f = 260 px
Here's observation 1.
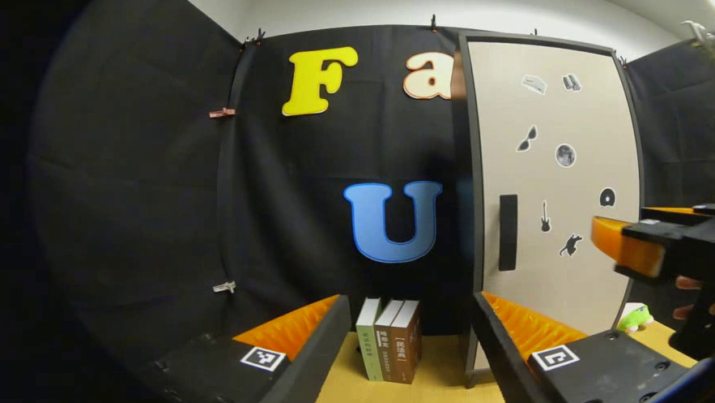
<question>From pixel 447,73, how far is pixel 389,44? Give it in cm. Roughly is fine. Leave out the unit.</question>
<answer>27</answer>
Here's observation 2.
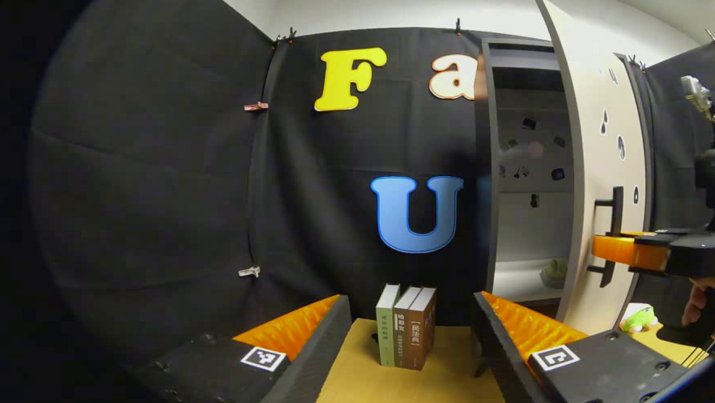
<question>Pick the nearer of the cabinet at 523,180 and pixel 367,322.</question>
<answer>cabinet at 523,180</answer>
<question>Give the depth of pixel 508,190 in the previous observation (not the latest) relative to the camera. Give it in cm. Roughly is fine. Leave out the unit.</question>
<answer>39</answer>
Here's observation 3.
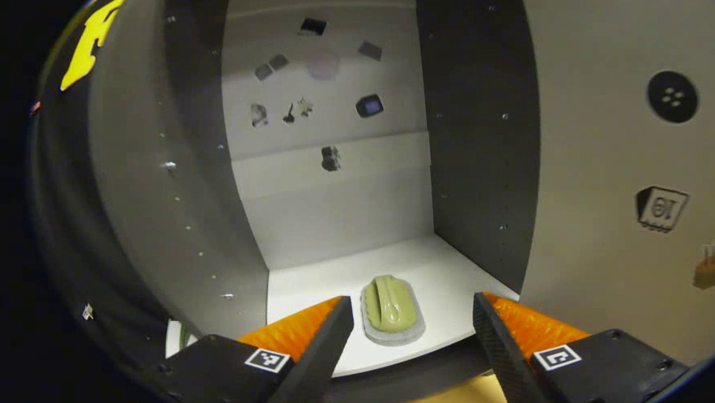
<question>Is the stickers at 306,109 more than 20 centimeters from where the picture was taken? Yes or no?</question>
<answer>yes</answer>
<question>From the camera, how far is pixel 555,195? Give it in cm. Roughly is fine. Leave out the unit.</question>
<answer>20</answer>
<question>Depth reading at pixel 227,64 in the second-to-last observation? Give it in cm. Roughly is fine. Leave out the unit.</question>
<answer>73</answer>
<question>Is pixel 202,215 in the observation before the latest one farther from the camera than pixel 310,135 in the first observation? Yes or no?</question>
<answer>no</answer>
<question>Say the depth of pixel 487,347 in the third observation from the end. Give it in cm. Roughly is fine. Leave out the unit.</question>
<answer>10</answer>
